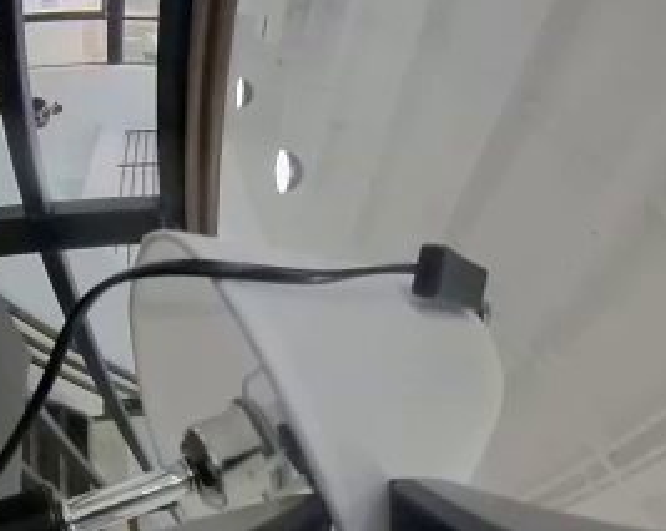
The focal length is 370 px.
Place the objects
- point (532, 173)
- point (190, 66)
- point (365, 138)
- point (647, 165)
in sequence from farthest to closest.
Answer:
point (365, 138) > point (532, 173) > point (647, 165) > point (190, 66)

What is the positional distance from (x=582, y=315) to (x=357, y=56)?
11.747 ft

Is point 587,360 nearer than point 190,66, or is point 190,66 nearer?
point 190,66

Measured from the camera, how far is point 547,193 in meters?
2.638

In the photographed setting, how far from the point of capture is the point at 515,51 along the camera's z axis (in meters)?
2.661

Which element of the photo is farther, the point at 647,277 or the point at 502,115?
the point at 502,115

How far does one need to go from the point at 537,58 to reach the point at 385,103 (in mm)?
1701

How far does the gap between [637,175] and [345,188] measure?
3.178 m

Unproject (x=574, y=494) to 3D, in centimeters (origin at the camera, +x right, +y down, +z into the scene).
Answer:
(197.4, 182.0, 237.9)

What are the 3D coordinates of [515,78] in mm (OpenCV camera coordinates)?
(1425, -1515, 2699)

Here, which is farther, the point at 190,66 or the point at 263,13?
the point at 263,13

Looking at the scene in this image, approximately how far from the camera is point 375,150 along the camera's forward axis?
13.603 feet

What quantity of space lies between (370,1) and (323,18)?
0.791 metres

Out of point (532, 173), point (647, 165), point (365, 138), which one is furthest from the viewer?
point (365, 138)

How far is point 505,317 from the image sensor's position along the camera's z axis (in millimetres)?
3074

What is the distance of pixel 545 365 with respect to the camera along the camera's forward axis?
107.39 inches

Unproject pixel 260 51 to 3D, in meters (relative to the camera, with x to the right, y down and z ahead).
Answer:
(-0.988, -2.967, 4.851)

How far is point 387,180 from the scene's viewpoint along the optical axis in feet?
13.446

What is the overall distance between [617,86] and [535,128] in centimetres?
70.4

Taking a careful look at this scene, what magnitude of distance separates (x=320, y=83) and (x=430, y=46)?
1.621 m

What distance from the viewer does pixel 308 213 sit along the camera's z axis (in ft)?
16.639

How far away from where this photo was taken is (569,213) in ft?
8.149

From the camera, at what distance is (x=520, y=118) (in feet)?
9.072
